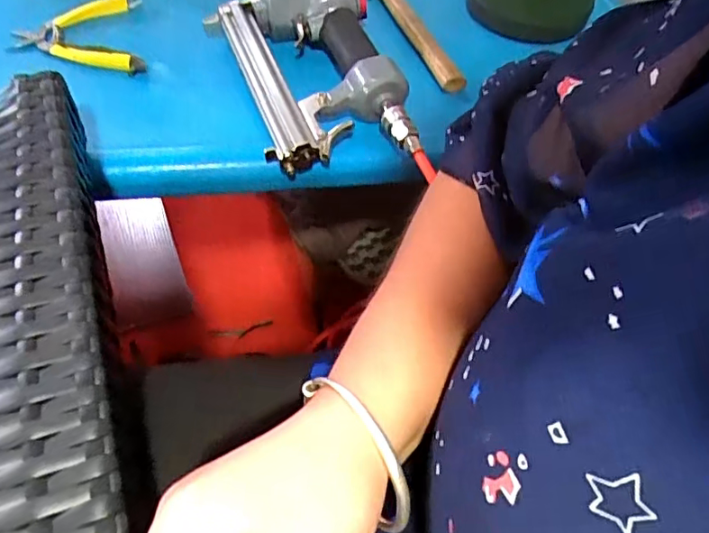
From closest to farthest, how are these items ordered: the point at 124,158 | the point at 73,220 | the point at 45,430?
the point at 45,430, the point at 73,220, the point at 124,158

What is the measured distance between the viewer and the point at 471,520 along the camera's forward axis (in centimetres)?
17.1

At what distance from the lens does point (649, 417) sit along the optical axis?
0.485 ft

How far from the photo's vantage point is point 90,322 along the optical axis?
283mm

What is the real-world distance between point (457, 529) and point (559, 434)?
50mm

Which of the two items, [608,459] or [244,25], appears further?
[244,25]

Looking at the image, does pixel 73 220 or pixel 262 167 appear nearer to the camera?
pixel 73 220

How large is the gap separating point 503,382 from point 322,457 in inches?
2.79

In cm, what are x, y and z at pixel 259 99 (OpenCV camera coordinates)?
(-8.7, -15.3, 48.8)

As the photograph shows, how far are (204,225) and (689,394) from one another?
0.97 metres

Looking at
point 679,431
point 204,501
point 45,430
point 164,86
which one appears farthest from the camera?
point 164,86

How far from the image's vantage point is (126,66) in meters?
0.51

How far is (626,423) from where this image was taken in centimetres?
15.0

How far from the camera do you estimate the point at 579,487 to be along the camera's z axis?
14.9 cm

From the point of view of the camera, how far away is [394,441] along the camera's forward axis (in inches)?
8.53

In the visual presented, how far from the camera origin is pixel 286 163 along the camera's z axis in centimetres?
45.0

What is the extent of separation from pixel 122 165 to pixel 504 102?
321 millimetres

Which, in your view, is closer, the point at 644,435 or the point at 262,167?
the point at 644,435

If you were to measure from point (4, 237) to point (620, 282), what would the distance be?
1.035ft

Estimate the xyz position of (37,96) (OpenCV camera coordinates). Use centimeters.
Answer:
(-22.4, -11.9, 37.1)

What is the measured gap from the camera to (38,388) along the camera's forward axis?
26.0cm

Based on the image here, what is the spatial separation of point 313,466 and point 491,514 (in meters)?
0.07

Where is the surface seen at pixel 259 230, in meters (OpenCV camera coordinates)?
(-0.185, -0.070, 1.032)
